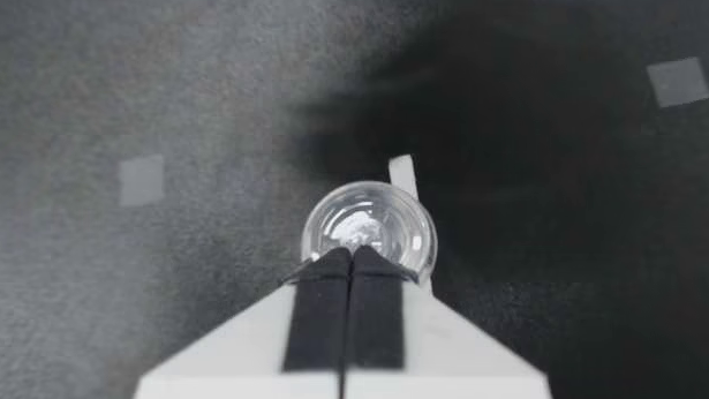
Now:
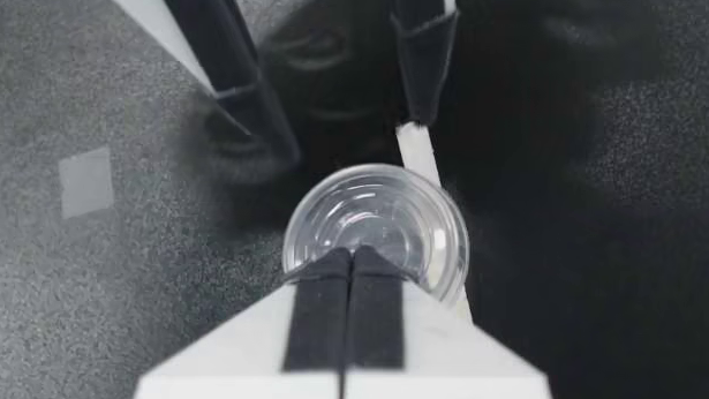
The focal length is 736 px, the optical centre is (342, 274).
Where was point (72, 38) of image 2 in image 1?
[138, 68]
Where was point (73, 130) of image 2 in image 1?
[134, 140]
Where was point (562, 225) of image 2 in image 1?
[512, 238]
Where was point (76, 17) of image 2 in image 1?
[144, 53]
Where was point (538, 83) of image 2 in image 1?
[502, 132]
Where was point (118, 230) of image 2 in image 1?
[164, 219]
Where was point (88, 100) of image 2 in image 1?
[148, 117]
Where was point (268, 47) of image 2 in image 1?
[296, 88]
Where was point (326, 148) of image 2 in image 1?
[336, 168]
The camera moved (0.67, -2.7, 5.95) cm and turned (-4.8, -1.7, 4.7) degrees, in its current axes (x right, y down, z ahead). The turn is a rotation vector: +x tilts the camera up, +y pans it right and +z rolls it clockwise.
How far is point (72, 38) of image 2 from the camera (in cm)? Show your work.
Same point in image 1: (138, 68)
Lens distortion: small
Without the rotation = (138, 68) rotated by (4.8, 1.7, -4.7) degrees = (137, 19)
Parallax in x = 137 - 72 = 65 px
Pixels from centre = 137 - 342 = -205 px
Depth = (focal length * move right - pixels from centre * move ahead) / parallax = (736 * 0.67 - (-205) * 5.95) / 65 = (493.12 - (-1219.75)) / 65 = 1712.87 / 65 = 26.4 cm
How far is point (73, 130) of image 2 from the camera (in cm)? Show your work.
Same point in image 1: (134, 140)
Lens distortion: small
Without the rotation = (134, 140) rotated by (4.8, 1.7, -4.7) degrees = (141, 94)
Parallax in x = 141 - 73 = 68 px
Pixels from centre = 141 - 342 = -201 px
Depth = (focal length * move right - pixels from centre * move ahead) / parallax = (736 * 0.67 - (-201) * 5.95) / 68 = (493.12 - (-1195.95)) / 68 = 1689.07 / 68 = 24.8 cm
